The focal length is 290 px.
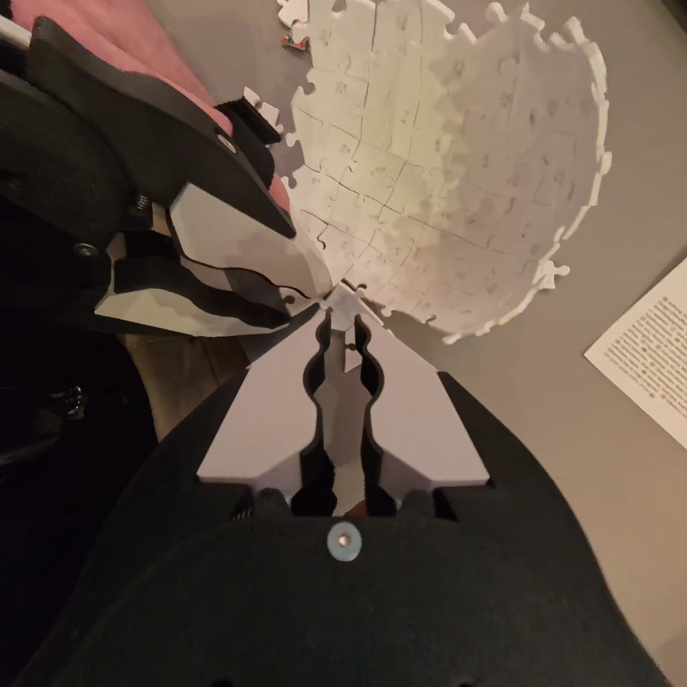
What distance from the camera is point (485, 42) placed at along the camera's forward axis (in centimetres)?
10.5

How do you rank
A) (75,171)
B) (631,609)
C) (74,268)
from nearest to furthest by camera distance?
(75,171)
(74,268)
(631,609)

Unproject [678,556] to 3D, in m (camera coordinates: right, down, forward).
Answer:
(0.184, 0.117, 0.159)

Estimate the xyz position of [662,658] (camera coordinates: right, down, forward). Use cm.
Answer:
(17.3, 17.1, 15.6)

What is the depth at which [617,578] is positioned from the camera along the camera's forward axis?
161 mm

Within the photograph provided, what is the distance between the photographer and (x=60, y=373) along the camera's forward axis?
0.145 m

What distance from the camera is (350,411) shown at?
179 mm

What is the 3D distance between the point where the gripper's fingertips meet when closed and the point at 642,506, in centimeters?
19.8

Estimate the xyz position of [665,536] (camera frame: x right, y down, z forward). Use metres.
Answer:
(0.178, 0.107, 0.160)

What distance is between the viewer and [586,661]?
0.125 feet

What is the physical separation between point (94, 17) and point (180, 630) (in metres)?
0.137

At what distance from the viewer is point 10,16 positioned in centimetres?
7.4

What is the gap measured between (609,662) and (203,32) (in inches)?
12.99

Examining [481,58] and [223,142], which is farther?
[481,58]

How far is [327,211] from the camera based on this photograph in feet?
0.560

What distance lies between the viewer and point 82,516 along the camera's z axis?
0.129 metres

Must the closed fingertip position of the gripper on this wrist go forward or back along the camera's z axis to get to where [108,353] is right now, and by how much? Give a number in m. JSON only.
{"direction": "forward", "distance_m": 0.019}

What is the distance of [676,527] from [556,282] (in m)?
0.150

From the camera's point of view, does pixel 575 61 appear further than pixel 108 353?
No

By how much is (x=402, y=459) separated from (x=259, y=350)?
13.8cm

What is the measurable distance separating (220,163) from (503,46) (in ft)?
0.353

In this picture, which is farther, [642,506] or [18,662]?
[642,506]

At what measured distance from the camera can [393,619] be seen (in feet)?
0.135

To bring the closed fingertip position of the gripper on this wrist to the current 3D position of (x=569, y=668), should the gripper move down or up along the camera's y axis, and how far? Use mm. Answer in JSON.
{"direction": "down", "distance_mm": 57}

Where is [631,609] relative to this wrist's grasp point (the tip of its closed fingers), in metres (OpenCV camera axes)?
(0.159, 0.162, 0.006)

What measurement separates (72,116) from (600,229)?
23.8cm

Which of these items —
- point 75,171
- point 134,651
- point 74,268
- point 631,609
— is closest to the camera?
point 134,651
